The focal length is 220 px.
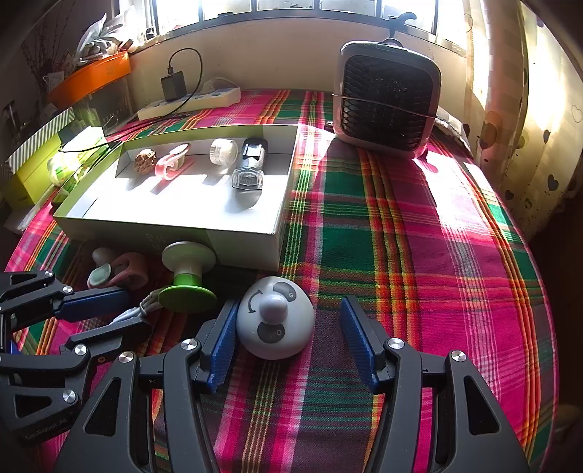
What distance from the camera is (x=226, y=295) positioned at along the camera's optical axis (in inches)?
5.12

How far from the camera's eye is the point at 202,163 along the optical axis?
0.726 ft

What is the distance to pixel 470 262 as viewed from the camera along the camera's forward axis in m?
0.141

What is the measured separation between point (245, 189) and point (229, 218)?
0.035 metres

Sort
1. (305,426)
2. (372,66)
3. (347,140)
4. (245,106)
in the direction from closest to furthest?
(305,426) → (372,66) → (347,140) → (245,106)

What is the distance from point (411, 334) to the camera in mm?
112

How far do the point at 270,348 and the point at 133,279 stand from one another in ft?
0.331

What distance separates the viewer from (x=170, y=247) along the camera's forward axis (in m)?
0.113

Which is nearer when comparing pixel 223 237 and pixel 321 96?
pixel 223 237

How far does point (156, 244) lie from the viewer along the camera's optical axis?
5.29 inches

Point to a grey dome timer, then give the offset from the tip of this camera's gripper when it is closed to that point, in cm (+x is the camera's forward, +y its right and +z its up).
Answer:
(275,320), offset (-3.3, -0.7, 0.2)

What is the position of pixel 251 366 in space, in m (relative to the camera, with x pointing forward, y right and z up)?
(0.105, -0.020, -0.065)

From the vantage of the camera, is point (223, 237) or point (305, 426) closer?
point (305, 426)

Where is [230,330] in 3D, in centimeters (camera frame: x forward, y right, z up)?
(9.4, -2.7, -3.9)

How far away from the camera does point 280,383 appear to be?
9.9 cm

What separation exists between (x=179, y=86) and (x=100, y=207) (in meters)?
0.361

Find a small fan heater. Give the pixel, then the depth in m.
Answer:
(386,98), 0.179 m

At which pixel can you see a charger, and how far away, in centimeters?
[173, 86], 34.8 centimeters

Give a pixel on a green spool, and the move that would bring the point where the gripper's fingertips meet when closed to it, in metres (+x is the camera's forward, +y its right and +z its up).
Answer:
[188, 277], offset (-0.018, -0.056, 0.019)

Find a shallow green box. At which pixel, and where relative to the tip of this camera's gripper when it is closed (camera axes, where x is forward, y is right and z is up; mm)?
(251,251), offset (-3, -23, 32)

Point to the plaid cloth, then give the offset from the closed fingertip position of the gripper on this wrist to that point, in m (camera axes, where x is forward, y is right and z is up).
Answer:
(401, 255), offset (0.018, 0.079, 0.028)

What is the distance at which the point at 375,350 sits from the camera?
7.2 cm

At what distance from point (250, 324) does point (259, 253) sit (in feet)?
0.140
